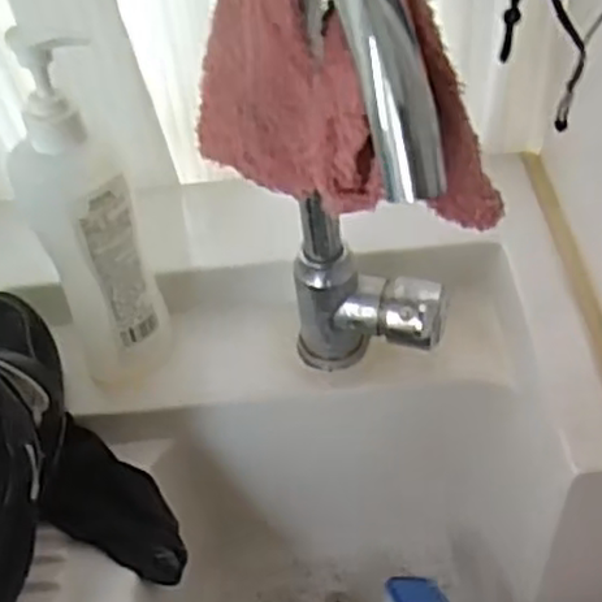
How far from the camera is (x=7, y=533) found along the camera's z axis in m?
0.426

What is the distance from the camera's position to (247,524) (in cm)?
65.8

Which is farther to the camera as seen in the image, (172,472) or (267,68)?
(172,472)

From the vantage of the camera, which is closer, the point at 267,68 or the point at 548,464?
the point at 267,68

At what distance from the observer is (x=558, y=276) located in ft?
1.893

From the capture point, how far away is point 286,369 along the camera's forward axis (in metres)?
0.649

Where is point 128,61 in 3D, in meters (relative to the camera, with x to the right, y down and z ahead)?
(-0.116, -0.160, 0.600)

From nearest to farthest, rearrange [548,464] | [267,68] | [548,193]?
[267,68]
[548,464]
[548,193]

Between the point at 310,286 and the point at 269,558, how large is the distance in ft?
0.782

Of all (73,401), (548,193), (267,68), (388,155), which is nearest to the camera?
(388,155)

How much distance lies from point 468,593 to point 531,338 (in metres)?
0.217

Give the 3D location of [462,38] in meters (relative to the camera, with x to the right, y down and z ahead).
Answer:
(0.111, -0.179, 0.601)

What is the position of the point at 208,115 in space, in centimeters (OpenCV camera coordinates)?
(-4.6, -9.4, 44.9)

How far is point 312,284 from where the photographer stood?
0.545m

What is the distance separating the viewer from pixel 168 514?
56.1cm

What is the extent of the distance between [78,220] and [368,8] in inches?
9.57

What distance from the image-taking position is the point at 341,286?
0.546 m

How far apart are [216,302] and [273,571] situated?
0.705 feet

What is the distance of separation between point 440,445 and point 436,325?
134 millimetres

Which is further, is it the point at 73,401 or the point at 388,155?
the point at 73,401

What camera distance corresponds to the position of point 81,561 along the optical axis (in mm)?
520

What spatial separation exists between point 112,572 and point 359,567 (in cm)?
22.2

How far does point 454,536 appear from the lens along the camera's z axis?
0.647 metres
